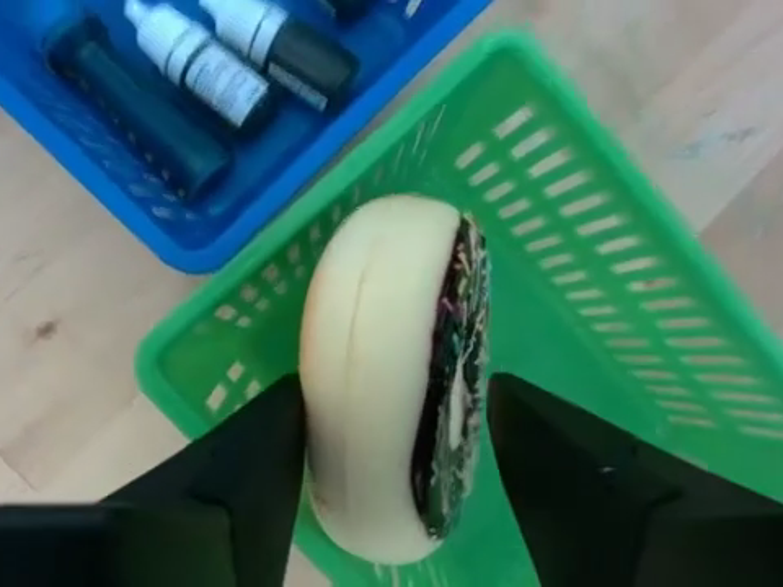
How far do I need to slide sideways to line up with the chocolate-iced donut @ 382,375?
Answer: left 0.004 m
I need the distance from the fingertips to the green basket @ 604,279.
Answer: ~0.079 m
